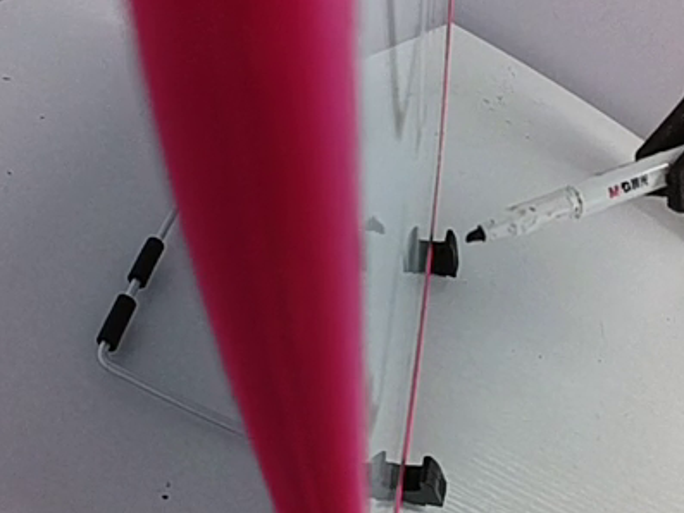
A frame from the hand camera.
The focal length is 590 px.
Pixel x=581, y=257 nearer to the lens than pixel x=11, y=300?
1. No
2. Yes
1.
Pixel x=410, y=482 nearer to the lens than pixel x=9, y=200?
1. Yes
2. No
1.
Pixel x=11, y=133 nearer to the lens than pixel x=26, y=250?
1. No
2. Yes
1.
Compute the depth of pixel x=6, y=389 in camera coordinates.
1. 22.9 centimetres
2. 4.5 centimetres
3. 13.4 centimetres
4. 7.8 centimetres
1.
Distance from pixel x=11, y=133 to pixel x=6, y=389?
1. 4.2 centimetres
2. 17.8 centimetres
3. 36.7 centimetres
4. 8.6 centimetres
2.
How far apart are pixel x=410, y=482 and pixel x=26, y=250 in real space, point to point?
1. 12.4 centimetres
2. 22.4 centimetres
2.
